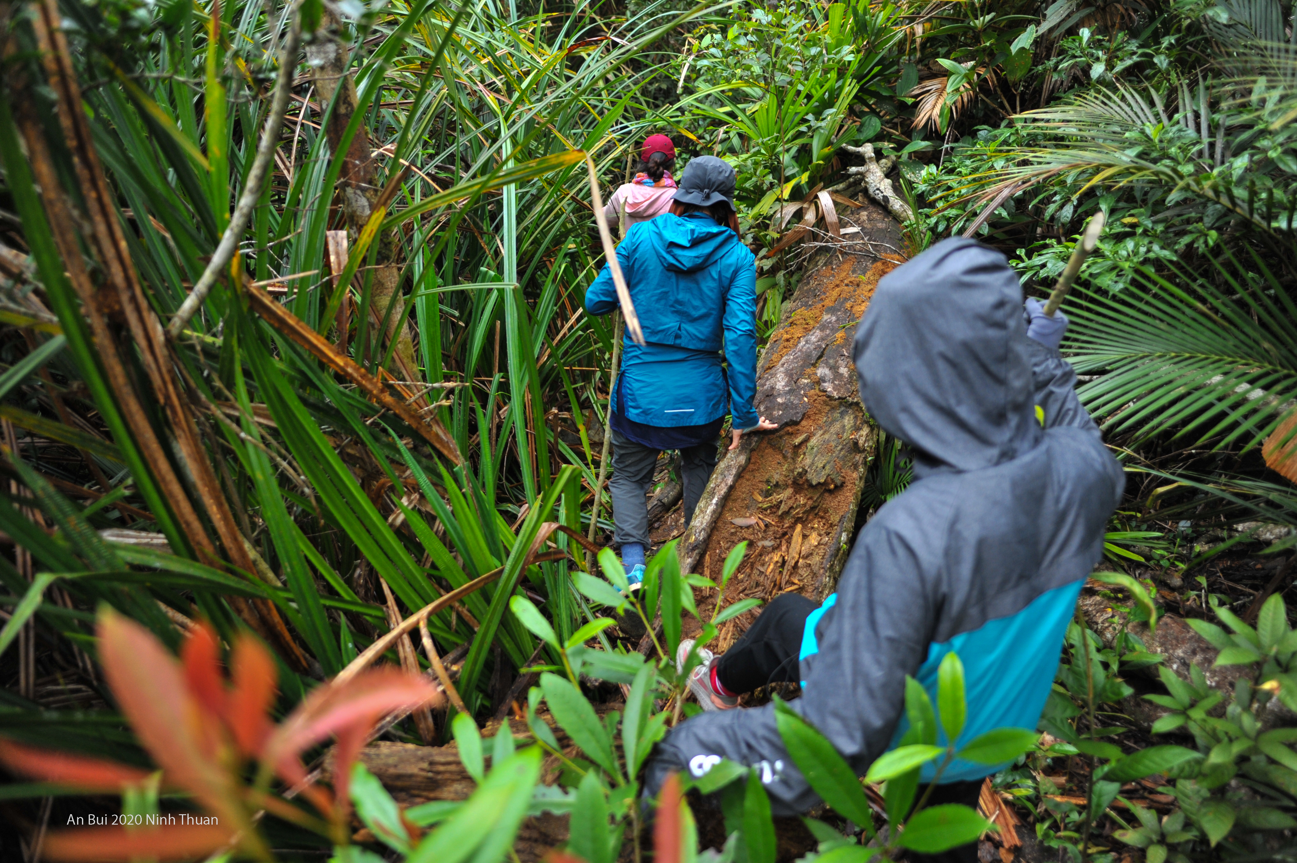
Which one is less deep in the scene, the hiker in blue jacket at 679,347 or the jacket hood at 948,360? The jacket hood
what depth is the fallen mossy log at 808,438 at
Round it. 2.7 m
